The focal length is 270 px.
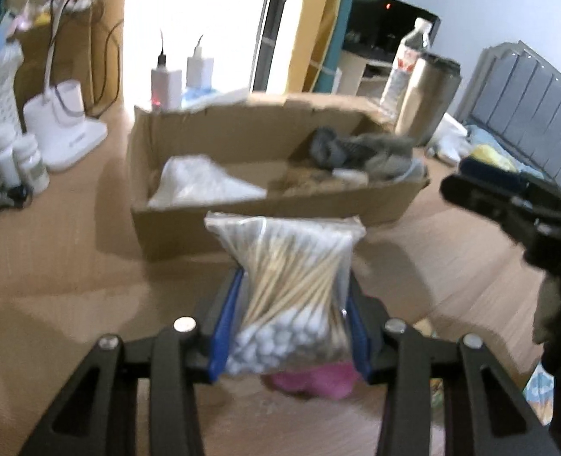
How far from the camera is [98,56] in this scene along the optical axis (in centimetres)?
30.4

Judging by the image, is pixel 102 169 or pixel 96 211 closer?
pixel 96 211

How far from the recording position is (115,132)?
0.291 m

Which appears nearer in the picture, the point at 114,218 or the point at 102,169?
the point at 114,218

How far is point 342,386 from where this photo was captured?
0.436ft

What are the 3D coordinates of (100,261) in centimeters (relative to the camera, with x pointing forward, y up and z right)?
(17.7, -2.9, -14.4)

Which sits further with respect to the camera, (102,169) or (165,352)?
(102,169)

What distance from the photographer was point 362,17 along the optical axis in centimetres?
122.1

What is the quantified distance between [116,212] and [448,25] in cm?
226.4

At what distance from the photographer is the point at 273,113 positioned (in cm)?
25.4

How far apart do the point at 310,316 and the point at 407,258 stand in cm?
18.6

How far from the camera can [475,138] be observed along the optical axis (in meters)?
1.259

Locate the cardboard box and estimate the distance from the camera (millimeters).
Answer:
(272, 206), 172 millimeters

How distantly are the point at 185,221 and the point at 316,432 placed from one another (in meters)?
0.158

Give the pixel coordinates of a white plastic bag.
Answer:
(203, 180)

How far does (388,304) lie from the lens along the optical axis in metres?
0.202

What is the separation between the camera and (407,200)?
24.0cm

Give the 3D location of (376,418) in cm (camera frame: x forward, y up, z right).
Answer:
(13.8, -13.2, 6.4)

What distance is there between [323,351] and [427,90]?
42.0 cm
